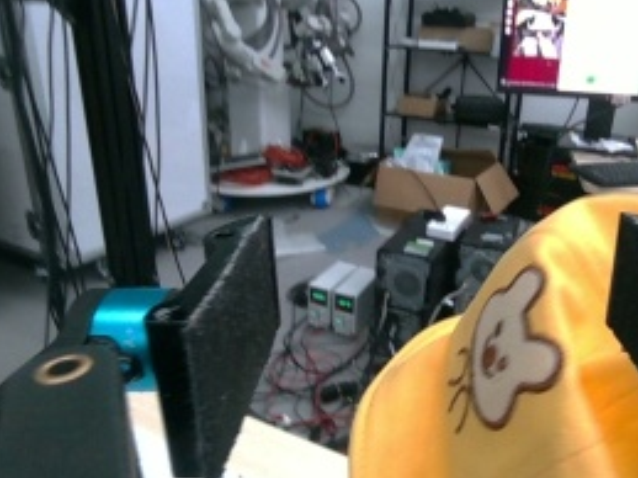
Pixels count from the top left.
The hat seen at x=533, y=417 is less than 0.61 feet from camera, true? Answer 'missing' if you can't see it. yes
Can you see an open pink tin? no
